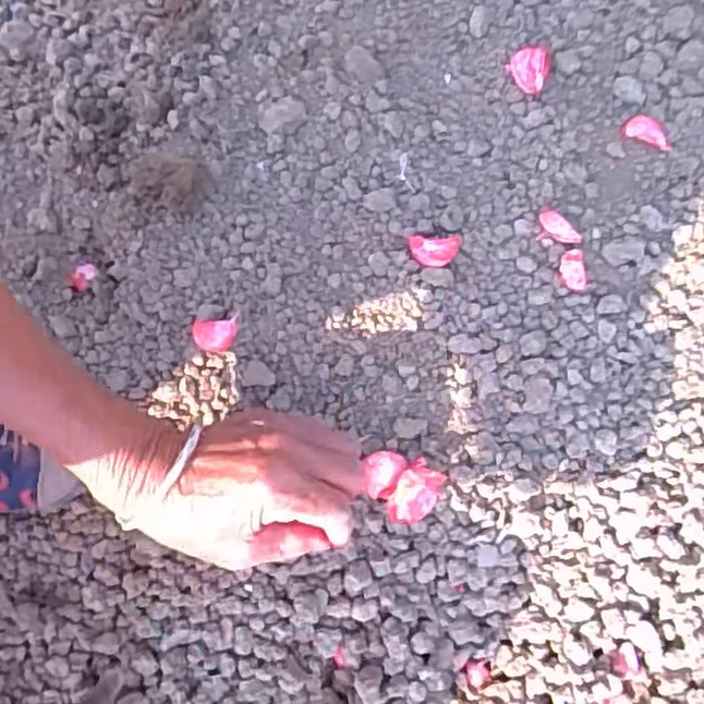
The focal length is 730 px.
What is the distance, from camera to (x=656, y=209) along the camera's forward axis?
1.563ft

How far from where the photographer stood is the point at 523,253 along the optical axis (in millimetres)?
480

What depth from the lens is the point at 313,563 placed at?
446mm

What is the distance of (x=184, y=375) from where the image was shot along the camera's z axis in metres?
0.46

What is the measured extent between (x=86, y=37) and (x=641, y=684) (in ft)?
1.81

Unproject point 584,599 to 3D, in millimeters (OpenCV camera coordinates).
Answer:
(140, 149, 441)

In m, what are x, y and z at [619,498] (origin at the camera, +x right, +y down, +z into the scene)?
(0.163, 0.089, 0.447)

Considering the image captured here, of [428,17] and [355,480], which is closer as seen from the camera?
[355,480]

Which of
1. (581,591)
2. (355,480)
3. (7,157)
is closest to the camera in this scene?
(355,480)

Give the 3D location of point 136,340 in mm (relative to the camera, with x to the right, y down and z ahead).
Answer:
(-135, -7, 461)

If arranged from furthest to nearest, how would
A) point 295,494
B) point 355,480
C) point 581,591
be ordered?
1. point 581,591
2. point 355,480
3. point 295,494

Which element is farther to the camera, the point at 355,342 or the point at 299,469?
the point at 355,342

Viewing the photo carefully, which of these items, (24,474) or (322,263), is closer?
(24,474)

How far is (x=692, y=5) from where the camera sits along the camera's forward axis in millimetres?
506

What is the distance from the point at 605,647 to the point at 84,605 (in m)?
0.31

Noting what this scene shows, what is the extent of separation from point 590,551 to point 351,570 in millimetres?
145

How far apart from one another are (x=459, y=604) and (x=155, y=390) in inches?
8.97

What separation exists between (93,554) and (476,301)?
284 mm

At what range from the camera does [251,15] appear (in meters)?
0.51

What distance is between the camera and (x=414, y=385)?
18.24 inches

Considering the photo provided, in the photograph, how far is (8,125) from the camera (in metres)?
0.50

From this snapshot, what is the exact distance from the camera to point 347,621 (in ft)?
1.48

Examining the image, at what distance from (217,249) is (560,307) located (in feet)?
0.74
